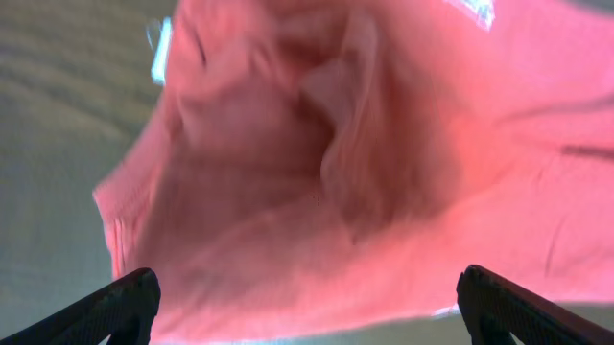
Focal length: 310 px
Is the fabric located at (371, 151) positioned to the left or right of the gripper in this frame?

Right.

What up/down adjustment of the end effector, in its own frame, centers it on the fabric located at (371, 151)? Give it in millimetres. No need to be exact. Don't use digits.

Two millimetres up.

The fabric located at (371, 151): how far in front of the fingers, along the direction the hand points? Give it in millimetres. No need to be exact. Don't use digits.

One hundred one millimetres.

